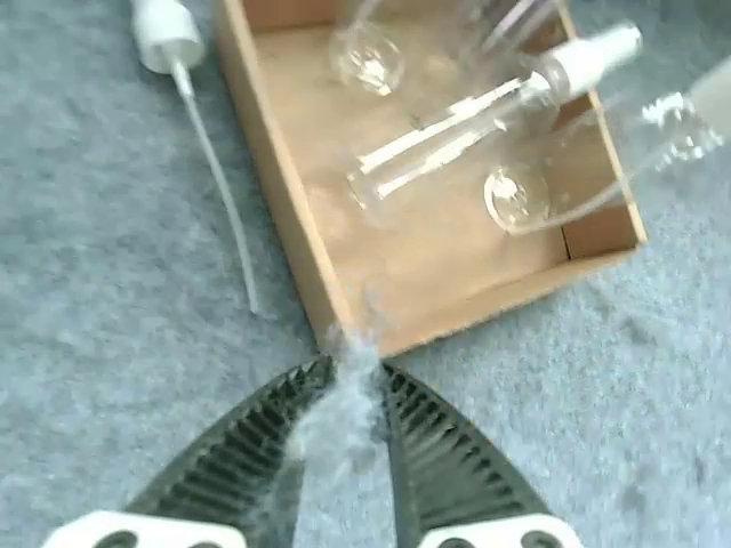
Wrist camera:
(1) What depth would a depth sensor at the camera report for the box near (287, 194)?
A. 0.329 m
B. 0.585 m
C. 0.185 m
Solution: C. 0.185 m
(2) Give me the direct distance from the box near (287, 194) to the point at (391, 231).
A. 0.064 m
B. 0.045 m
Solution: A. 0.064 m
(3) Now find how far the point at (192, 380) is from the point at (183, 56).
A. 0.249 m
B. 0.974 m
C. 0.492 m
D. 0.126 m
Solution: D. 0.126 m
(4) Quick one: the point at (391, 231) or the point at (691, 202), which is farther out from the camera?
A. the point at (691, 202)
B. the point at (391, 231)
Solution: A. the point at (691, 202)
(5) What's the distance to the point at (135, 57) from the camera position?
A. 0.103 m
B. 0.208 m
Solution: B. 0.208 m
